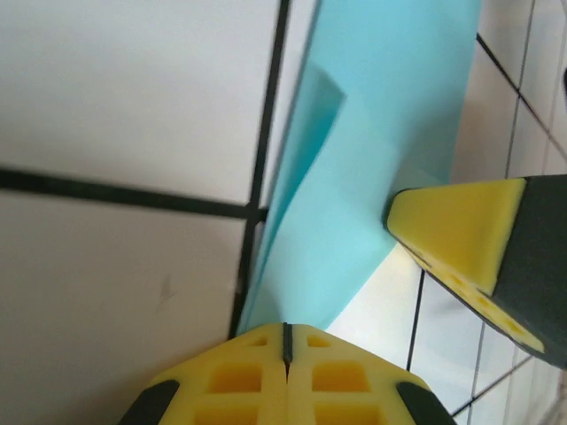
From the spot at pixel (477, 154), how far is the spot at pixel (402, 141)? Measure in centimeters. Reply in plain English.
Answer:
The estimated distance from the spot at pixel (402, 141) to the spot at pixel (477, 154) is 8.1 cm.
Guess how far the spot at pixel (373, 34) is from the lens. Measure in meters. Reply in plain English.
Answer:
Looking through the camera, the spot at pixel (373, 34) is about 0.112 m away.
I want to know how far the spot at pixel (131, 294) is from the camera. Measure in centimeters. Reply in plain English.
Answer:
The estimated depth of the spot at pixel (131, 294) from the camera is 6.8 cm.
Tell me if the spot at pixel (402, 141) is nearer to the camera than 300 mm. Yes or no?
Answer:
Yes.
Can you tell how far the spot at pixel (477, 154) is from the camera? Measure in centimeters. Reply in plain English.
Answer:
Looking through the camera, the spot at pixel (477, 154) is about 18.5 cm away.
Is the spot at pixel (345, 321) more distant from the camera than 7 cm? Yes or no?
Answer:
Yes.
